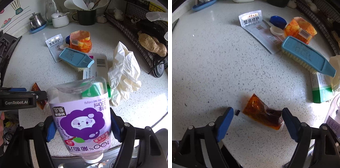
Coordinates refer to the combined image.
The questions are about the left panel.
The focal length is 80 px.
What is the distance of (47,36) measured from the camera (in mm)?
293

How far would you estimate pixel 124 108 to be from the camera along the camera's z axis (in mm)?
154

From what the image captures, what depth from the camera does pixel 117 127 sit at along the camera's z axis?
0.071m

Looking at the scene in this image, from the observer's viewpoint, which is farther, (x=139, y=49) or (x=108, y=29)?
(x=108, y=29)

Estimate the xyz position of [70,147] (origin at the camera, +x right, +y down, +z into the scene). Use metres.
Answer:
(-0.018, 0.082, 0.075)

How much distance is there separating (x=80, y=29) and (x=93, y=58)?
21.9cm

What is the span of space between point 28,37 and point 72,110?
52.7 cm

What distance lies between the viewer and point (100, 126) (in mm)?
76

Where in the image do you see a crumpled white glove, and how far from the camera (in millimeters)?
(124, 72), 119 millimeters

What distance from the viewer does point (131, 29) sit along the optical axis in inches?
8.33

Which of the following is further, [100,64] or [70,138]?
[100,64]

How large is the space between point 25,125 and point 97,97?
0.211 metres

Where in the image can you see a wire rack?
(148,32)

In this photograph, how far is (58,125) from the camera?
78 millimetres

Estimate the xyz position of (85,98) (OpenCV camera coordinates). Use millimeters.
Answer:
(2, 14, 76)

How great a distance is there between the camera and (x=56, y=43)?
25.5cm

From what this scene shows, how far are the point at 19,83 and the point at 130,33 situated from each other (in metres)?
0.444

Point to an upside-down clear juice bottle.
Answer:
(82, 116)

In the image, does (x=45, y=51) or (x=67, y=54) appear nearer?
(x=67, y=54)

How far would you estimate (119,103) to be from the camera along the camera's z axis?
160 millimetres
